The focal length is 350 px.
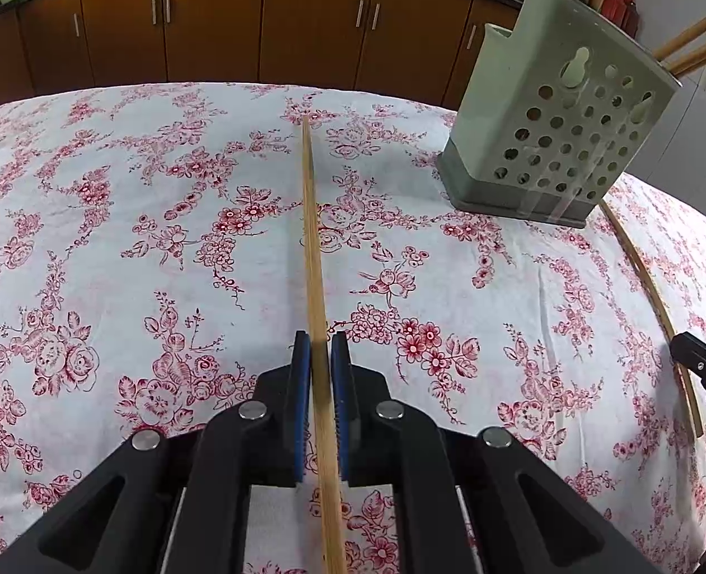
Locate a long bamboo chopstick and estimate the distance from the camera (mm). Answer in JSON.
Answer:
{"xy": [313, 240], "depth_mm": 155}

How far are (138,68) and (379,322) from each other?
56.75 inches

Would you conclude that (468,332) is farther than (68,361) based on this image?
Yes

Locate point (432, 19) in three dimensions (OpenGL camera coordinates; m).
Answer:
(0.315, 0.942, -0.946)

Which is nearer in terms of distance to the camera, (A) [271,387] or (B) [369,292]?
(A) [271,387]

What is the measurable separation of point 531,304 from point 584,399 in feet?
0.196

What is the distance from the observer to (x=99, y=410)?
0.313ft

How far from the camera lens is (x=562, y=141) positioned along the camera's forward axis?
0.159 metres

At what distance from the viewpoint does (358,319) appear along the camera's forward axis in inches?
5.61

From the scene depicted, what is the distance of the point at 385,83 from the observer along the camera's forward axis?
45.99 inches

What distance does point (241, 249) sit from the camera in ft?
0.494

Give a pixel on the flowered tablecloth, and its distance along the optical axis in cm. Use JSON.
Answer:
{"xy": [97, 257], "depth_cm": 13.0}

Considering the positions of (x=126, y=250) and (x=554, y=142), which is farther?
(x=554, y=142)

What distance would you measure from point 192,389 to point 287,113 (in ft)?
0.641

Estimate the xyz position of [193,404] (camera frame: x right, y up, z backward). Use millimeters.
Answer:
(-55, -43, -108)

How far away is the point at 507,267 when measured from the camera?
0.587ft

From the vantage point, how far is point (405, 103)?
268 mm

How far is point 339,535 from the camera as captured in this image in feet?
0.301

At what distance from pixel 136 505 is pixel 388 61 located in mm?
1376

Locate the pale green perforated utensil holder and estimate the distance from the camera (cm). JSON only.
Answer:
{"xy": [556, 128], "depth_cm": 15.2}
